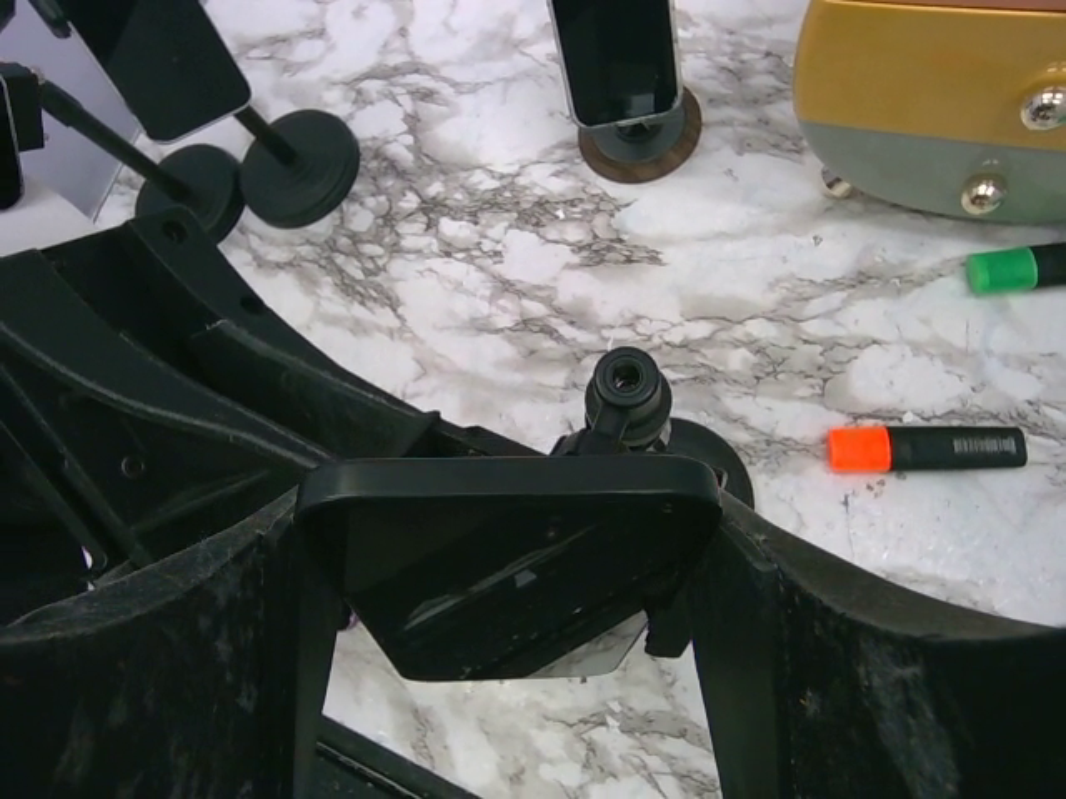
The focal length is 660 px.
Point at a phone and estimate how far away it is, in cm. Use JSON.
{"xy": [617, 42], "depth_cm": 40.6}
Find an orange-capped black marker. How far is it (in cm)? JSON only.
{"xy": [856, 448], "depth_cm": 39.0}
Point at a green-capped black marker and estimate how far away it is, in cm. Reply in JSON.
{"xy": [1026, 267], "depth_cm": 39.0}
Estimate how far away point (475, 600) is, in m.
0.128
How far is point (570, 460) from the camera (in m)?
0.102
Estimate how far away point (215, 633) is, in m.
0.083
